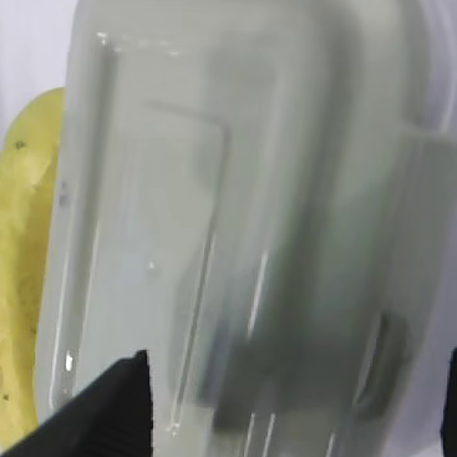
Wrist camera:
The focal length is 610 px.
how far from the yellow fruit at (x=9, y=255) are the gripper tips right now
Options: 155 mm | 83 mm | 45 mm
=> 155 mm
